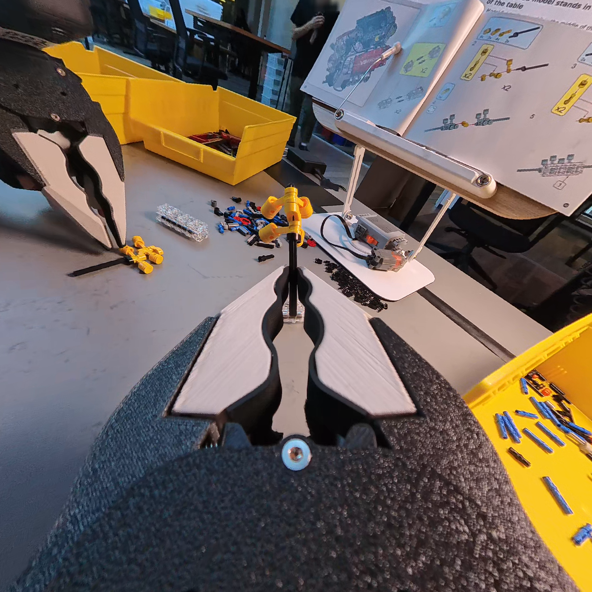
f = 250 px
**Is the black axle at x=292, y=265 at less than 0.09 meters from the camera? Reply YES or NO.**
NO

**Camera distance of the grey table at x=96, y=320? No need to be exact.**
approx. 0.20 meters

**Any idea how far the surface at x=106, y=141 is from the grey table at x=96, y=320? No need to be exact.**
approx. 0.18 meters

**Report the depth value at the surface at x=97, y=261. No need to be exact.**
approx. 0.25 meters

